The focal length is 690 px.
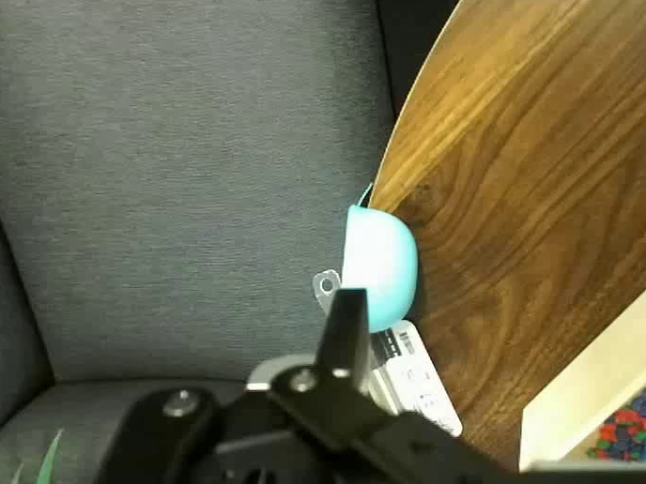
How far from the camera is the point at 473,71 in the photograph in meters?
0.311

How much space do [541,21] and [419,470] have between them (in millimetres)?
258

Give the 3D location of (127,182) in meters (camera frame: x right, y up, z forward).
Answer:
(-0.230, 0.072, 0.869)

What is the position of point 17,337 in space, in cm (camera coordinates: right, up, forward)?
(-39.7, -12.5, 98.6)

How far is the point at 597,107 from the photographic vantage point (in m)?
0.299

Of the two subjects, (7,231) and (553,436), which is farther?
(7,231)

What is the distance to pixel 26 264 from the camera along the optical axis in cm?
96.1

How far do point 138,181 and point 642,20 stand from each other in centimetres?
68.3

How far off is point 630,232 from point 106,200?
703mm

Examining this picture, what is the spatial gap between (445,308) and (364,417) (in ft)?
0.872

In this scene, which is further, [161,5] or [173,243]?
[173,243]

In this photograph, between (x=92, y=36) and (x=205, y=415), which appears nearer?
(x=205, y=415)

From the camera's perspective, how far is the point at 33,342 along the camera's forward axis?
3.305 feet

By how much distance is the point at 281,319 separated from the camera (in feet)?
2.876

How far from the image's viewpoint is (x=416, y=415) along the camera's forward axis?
0.098 meters

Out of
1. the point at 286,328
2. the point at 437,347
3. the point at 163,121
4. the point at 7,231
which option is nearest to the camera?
the point at 437,347

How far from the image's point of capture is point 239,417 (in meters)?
0.116

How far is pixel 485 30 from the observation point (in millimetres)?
302

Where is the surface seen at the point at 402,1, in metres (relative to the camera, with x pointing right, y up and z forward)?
(0.092, 0.280, 0.789)

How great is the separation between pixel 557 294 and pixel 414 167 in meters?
0.097

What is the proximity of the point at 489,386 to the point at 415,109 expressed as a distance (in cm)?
15.7

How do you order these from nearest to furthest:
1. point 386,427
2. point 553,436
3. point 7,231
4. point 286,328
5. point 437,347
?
1. point 386,427
2. point 553,436
3. point 437,347
4. point 286,328
5. point 7,231

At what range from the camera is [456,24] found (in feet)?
1.002
